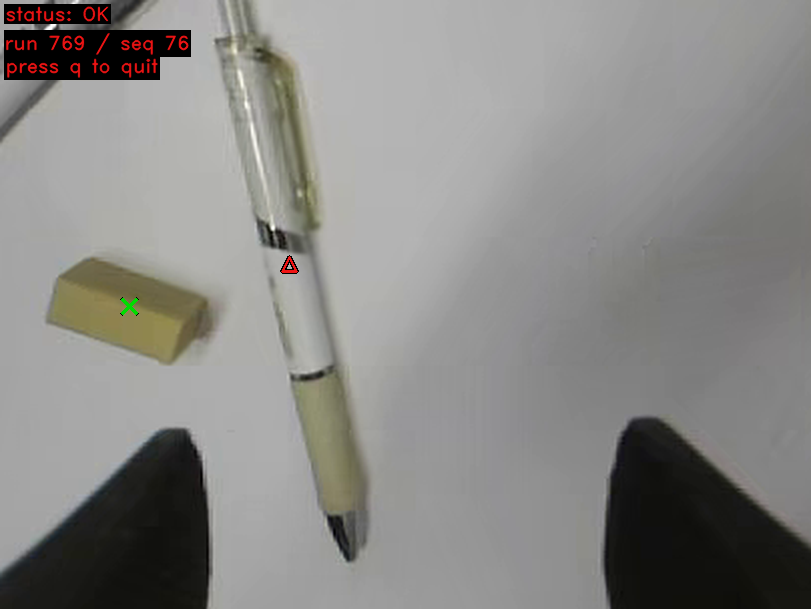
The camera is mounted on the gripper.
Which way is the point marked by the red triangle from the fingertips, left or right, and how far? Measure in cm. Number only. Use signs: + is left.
3
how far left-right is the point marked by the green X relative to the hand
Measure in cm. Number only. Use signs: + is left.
6
